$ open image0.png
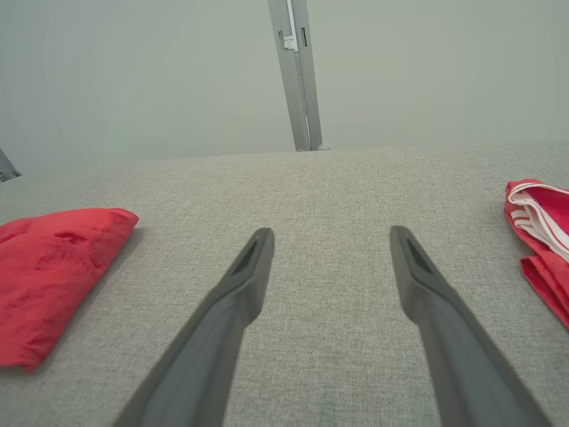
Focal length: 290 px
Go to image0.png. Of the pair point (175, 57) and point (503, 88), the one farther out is point (175, 57).
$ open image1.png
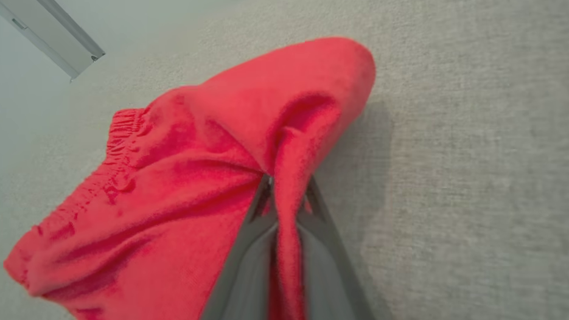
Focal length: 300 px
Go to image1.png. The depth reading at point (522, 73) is 5.1in.
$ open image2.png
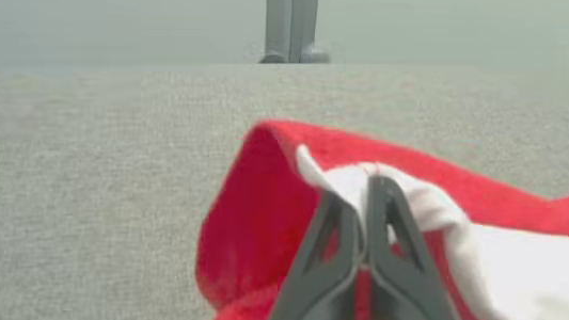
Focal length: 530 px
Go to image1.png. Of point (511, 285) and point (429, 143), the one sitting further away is point (429, 143).
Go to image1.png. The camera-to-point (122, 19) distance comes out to 33.1in.
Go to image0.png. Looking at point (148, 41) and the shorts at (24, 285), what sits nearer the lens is the shorts at (24, 285).
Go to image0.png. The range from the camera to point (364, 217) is 10.4in.
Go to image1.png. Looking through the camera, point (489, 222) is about 4.1in away.
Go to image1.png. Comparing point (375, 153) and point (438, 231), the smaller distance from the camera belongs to point (438, 231).
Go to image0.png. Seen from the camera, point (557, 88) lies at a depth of 21.0in.
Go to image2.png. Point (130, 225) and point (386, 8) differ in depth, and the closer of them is point (130, 225).
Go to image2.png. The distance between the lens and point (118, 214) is 9.3in.
